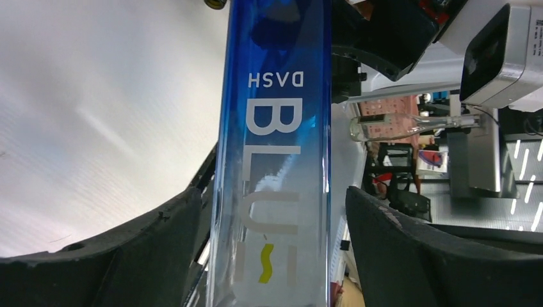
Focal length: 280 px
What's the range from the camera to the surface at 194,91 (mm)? about 344mm
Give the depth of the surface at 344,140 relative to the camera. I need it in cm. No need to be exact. about 84cm
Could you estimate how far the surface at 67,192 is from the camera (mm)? about 224mm
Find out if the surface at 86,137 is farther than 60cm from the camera nope
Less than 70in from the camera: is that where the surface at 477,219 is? nope
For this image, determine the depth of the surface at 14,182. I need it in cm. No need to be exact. about 20cm
